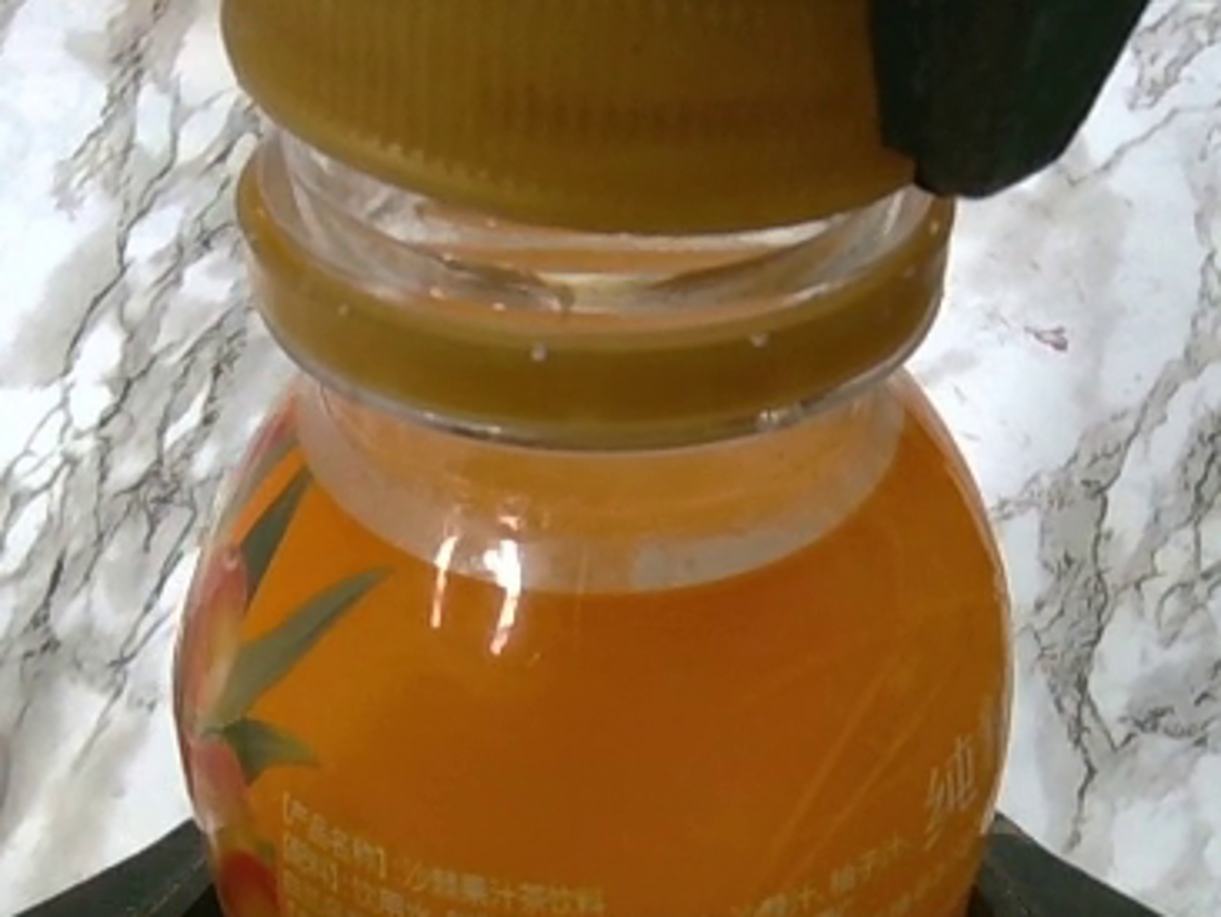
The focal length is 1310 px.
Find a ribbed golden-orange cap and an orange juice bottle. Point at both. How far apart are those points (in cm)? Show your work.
Ribbed golden-orange cap: at (568, 15), depth ≈ 5.1 cm
Orange juice bottle: at (598, 635), depth ≈ 7.1 cm
Difference in the image plane ≈ 2.5 cm
Depth difference = 7.1 − 5.1 = 2.0 cm
Total distance = √(difference in the image plane² + depth difference²) = √(2.5² + 2.0²) = 3.2 cm
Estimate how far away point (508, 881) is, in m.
0.074
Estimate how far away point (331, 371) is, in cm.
6.7
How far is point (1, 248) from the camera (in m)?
0.365
